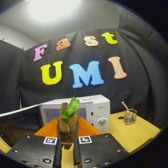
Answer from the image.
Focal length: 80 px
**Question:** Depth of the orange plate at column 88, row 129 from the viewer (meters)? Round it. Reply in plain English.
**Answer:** Looks like 0.09 metres.

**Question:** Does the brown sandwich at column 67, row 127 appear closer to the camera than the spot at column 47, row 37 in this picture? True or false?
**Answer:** True.

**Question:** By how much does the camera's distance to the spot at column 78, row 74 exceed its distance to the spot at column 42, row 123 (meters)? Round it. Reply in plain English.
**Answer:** That's about 0.46 metres.

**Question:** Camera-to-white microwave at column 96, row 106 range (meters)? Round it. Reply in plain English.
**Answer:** 0.31 metres.

